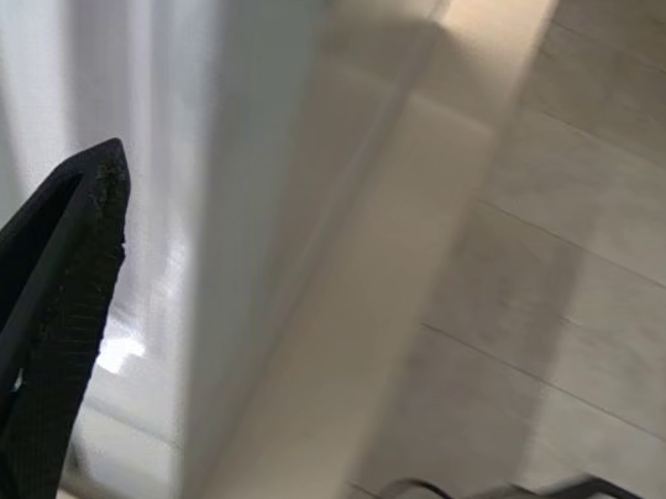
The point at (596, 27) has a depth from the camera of 6.7 ft.
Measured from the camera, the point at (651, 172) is 6.0 ft away.
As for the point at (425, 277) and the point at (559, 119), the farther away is the point at (559, 119).
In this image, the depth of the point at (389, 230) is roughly 1.5 ft.
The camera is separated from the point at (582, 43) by 6.5 ft.
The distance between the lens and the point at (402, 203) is 1.6 ft.
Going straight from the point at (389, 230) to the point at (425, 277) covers 0.1 ft.
